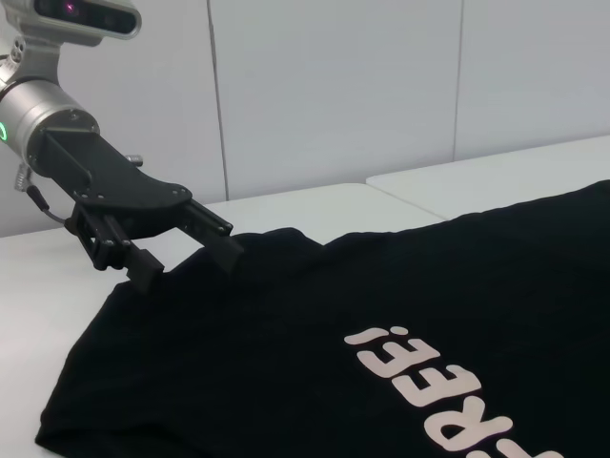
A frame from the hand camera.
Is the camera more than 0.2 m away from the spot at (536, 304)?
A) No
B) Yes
B)
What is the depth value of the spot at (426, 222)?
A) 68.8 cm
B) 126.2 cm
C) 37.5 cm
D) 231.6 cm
A)
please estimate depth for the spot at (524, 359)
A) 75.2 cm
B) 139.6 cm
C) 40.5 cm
C)
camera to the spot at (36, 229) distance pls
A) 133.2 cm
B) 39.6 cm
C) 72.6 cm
C)
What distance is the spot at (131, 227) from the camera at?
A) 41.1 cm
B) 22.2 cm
A)
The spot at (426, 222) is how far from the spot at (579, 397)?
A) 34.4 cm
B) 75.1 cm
A)
